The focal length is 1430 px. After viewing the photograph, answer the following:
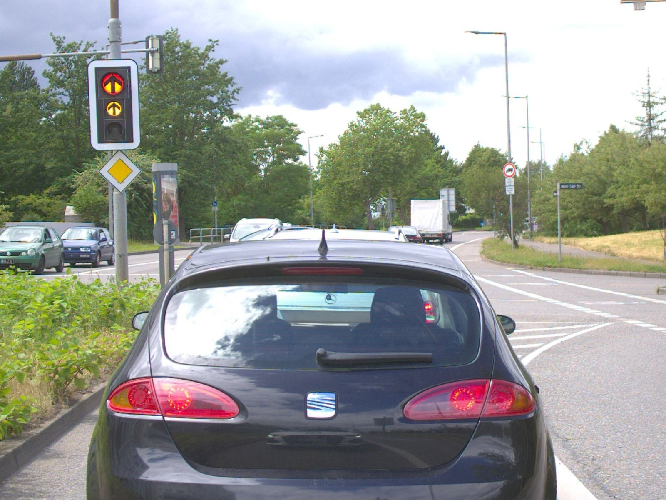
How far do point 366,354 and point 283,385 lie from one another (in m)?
0.77

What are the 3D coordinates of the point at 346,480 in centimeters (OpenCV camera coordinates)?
(5, 76, 477)

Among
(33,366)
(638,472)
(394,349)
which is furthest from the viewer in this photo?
(33,366)

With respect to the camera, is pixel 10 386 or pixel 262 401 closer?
pixel 262 401

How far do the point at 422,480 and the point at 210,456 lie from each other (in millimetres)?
728

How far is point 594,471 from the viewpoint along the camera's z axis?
894 centimetres

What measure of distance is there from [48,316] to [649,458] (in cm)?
669

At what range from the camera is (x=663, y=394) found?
13031 mm

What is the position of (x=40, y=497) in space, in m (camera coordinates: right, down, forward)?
(-1.63, 1.37, 7.96)

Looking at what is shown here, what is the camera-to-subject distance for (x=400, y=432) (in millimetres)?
4779

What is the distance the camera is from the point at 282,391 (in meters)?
4.84

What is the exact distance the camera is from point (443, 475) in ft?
15.6

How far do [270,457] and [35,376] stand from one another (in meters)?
6.62

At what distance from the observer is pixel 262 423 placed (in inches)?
189

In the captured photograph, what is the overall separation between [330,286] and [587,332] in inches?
617

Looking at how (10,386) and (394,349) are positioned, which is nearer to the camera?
(394,349)

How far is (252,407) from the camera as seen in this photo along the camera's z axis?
478 cm

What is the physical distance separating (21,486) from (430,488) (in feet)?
13.6

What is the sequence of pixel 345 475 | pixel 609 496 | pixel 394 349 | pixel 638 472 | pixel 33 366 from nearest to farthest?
1. pixel 345 475
2. pixel 394 349
3. pixel 609 496
4. pixel 638 472
5. pixel 33 366

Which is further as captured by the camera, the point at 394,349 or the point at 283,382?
the point at 394,349

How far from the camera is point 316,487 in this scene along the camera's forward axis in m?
4.75

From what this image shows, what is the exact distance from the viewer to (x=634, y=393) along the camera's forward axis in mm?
13288

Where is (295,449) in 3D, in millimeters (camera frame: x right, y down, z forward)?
(-124, 656, 4729)
